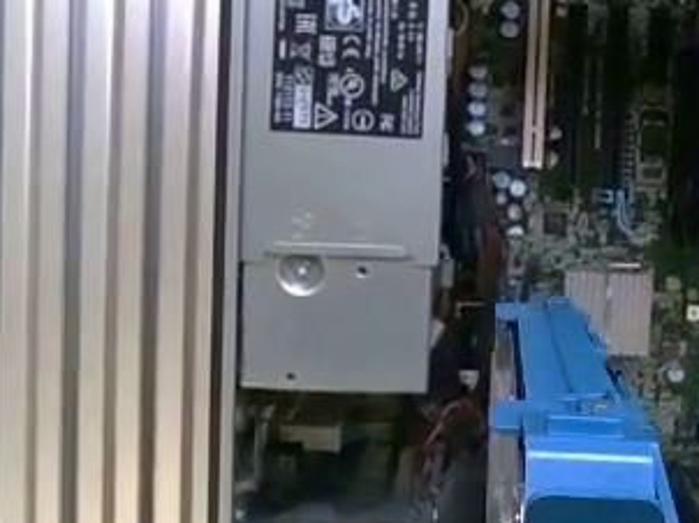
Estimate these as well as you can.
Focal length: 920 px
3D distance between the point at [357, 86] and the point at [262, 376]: 0.101 m.
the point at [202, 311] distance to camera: 0.488 m.
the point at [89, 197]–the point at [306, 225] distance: 0.213 m.
